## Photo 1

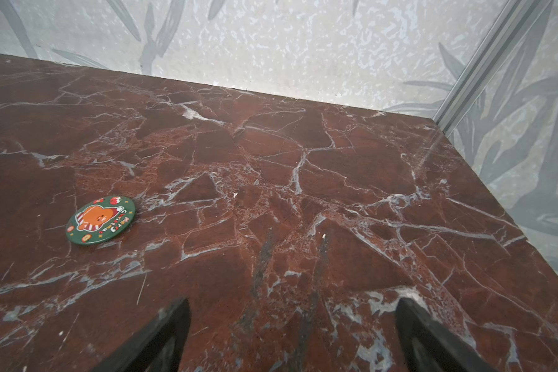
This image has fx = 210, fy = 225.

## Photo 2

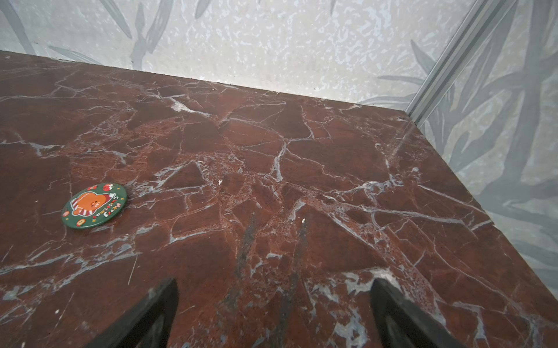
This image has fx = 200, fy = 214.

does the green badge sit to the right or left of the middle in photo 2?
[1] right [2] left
2
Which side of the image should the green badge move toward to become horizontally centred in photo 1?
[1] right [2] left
1
